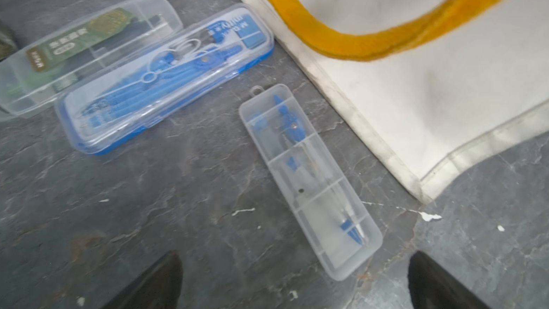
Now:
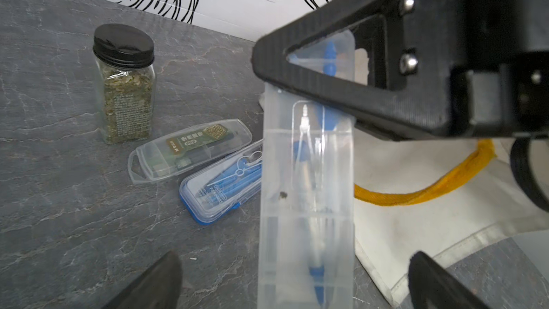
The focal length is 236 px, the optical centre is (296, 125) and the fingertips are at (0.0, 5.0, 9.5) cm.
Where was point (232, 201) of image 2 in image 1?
[138, 117]
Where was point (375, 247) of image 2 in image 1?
[396, 122]
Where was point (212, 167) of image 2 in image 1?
[99, 78]
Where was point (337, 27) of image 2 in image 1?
out of view
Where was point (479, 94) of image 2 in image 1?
out of view
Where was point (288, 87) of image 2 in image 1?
out of view
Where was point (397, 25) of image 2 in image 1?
out of view
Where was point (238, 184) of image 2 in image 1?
[146, 94]
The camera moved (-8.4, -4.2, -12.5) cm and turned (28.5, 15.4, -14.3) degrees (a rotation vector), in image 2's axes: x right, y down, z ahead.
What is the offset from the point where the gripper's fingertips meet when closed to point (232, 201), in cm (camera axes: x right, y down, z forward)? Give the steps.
Match in image 1: (138, 117)
Lens distortion: small
With the camera's turn undone = (138, 117) rotated by (-28.5, -15.4, 14.3) degrees = (-4, 191)
Parallax in x = -4 - 232 = -236 px
Pixels from centre = -4 - 296 = -300 px
Depth = (focal length × move right - pixels from centre × move ahead) / parallax = (236 × (-8.4) - (-300) × (-12.5)) / (-236) = (-1982.4 - 3750) / (-236) = -5732.4 / (-236) = 24.3 cm
Right of the camera ≈ -6.5 cm
Down from the camera ≈ 7.3 cm
From the fingertips = (right, down, depth) - fingertips = (-6.5, 7.3, 24.3) - (0.0, 5.0, 9.5) = (-6.5, 2.3, 14.8) cm
If I closed now, would that point be between the fingertips? no
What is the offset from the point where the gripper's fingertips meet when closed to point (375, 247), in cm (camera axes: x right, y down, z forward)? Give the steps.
Match in image 1: (396, 122)
Lens distortion: small
With the camera's turn undone = (396, 122) rotated by (-28.5, -15.4, 14.3) degrees = (318, 264)
Parallax in x = 318 - 375 = -57 px
Pixels from centre = 318 - 296 = 22 px
Depth = (focal length × move right - pixels from centre × move ahead) / parallax = (236 × (-8.4) - 22 × (-12.5)) / (-57) = (-1982.4 - (-275)) / (-57) = -1707.4 / (-57) = 30.0 cm
Right of the camera ≈ 10.1 cm
Down from the camera ≈ 14.5 cm
From the fingertips = (right, down, depth) - fingertips = (10.1, 14.5, 30.0) - (0.0, 5.0, 9.5) = (10.1, 9.5, 20.5) cm
If I closed now, would that point be between the fingertips? no
